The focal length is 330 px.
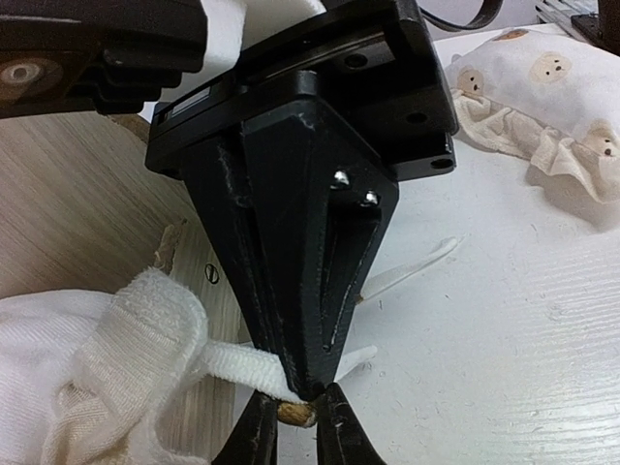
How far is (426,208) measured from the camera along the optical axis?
0.241 metres

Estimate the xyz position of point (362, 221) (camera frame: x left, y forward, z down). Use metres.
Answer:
(-0.021, 0.113, -0.002)

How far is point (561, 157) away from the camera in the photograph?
0.172 m

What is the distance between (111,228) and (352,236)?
11.9 centimetres

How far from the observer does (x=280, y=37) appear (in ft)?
0.262

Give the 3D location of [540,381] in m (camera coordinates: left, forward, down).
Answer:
(-0.124, 0.129, 0.080)

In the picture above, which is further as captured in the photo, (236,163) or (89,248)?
(89,248)

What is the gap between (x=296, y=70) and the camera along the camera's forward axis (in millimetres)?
81

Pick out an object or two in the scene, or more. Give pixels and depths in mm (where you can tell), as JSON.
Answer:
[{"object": "white cushion tie", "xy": [228, 363]}, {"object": "small bear-print pillow", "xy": [542, 87], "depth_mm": 188}]

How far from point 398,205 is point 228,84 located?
196 mm

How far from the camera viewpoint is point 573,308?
141mm

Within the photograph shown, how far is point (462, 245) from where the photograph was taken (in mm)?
206

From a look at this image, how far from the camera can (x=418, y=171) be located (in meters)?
0.113

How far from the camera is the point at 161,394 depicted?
2.68 inches

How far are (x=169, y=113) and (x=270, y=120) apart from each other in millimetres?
49

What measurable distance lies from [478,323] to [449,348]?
0.074 ft

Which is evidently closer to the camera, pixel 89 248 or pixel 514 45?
pixel 89 248

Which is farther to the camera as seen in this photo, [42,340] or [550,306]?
[550,306]
